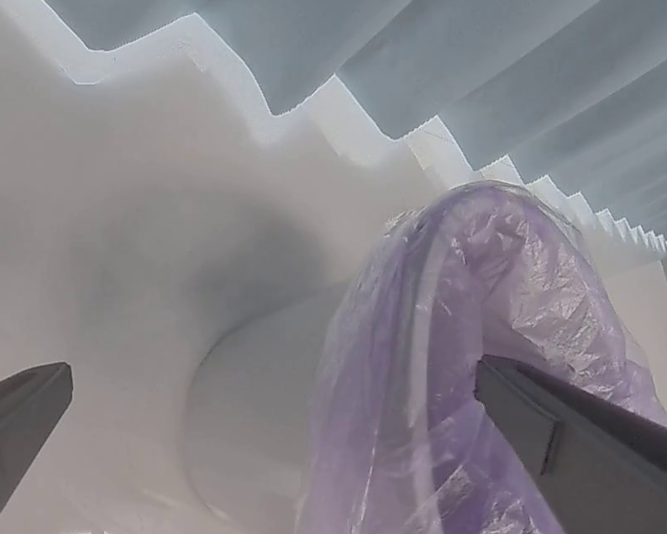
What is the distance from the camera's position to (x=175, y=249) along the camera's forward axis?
35.8 cm

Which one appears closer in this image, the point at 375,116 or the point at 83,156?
the point at 83,156

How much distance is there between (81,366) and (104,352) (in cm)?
2.0

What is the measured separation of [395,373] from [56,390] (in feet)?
0.33

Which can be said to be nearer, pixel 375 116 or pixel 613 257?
pixel 375 116

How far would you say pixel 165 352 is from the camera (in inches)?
13.12

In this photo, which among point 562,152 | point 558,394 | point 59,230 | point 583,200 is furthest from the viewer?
point 583,200

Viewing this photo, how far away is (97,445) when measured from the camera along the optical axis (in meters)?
0.28

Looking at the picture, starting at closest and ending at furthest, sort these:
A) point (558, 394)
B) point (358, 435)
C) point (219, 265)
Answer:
point (558, 394) < point (358, 435) < point (219, 265)

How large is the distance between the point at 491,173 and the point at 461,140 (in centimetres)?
16.7

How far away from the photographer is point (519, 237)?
24.5cm

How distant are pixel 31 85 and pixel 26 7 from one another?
0.307 feet

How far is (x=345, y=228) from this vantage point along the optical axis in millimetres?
496

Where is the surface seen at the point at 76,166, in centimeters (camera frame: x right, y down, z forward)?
(-21.2, -7.5, 31.2)

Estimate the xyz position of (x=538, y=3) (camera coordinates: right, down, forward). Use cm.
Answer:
(21.5, -24.7, 36.4)

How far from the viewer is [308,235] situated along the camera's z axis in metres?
0.46

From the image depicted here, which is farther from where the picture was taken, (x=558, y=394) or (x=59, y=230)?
(x=59, y=230)

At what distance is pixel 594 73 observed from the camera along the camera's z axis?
0.50 meters

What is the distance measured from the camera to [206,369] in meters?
0.34

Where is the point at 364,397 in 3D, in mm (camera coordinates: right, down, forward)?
(11, 44, 149)

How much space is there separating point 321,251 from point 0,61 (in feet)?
1.20

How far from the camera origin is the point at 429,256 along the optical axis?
170 millimetres

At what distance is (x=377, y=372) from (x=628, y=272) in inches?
53.21
